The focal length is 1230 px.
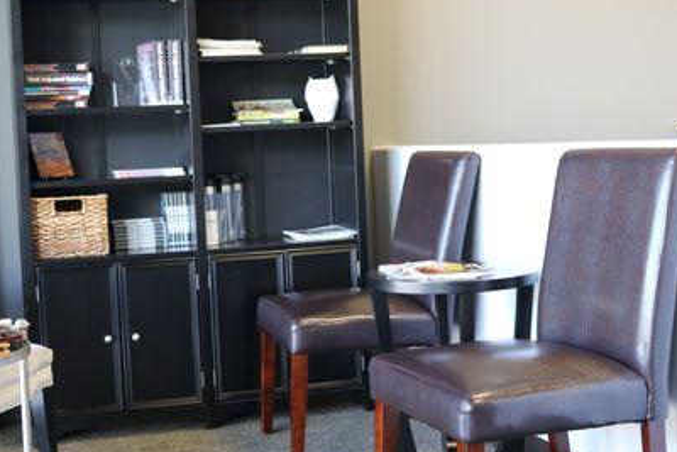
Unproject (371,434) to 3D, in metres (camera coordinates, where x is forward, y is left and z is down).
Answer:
(4.29, -0.11, 0.73)

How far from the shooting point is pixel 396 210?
15.9 ft

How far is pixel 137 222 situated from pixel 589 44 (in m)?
2.18

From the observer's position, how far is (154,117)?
482 centimetres

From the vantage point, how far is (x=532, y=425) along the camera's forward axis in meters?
2.71

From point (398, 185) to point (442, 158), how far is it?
626 mm

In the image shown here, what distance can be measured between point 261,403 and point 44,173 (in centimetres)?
118

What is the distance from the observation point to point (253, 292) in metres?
4.57

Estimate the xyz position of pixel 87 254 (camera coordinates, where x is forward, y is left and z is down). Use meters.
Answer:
(4.46, 0.92, 0.11)

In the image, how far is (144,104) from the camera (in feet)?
15.0

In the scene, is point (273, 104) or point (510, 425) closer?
point (510, 425)

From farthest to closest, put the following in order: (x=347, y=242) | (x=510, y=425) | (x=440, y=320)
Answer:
(x=347, y=242)
(x=440, y=320)
(x=510, y=425)

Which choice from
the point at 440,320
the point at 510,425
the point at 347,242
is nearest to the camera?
the point at 510,425

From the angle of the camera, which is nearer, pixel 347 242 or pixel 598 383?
pixel 598 383

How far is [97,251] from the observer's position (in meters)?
4.48

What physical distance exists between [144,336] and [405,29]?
1711 mm

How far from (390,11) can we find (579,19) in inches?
35.1

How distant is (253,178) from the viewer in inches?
195

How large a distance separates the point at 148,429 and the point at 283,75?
151cm

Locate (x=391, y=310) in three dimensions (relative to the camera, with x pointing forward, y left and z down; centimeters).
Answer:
(399, -17, 27)

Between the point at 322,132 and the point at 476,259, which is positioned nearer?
the point at 476,259

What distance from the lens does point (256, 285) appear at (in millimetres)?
4577

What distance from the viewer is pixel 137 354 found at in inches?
176
